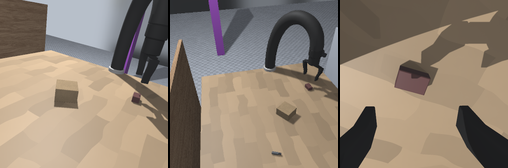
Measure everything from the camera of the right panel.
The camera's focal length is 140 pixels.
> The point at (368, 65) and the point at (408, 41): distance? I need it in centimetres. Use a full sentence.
The actual distance between the point at (368, 65) and the point at (408, 41) is close to 6.7 centimetres.
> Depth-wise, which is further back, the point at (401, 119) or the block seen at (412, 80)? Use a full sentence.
Ranking the point at (401, 119) and the block seen at (412, 80) by depth, the farther comes out as the point at (401, 119).
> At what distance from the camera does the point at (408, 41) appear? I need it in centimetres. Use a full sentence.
The estimated depth of the point at (408, 41) from the camera is 18.8 centimetres.
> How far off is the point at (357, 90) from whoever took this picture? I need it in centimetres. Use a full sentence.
Measured from the camera, the point at (357, 90) is 20.7 centimetres away.
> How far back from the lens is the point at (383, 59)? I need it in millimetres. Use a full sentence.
From the lens, the point at (383, 59) is about 193 millimetres away.
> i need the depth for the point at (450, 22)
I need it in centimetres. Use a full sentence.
From the lens, the point at (450, 22) is about 18.6 centimetres away.
